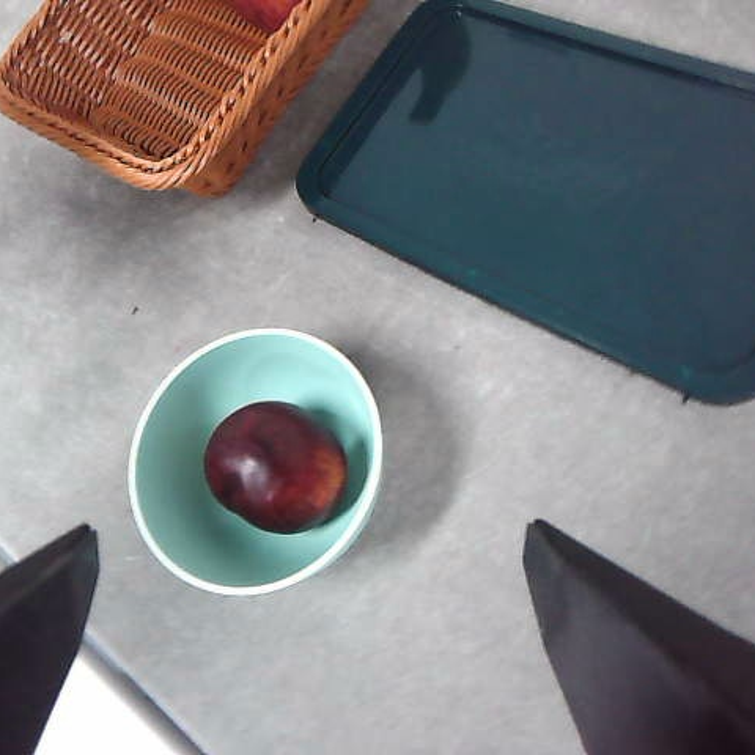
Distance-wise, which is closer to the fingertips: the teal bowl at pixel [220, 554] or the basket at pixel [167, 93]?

The teal bowl

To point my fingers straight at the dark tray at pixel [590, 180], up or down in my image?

Up

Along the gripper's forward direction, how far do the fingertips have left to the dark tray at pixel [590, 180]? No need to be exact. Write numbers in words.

Twenty-seven centimetres

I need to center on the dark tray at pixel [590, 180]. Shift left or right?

Right

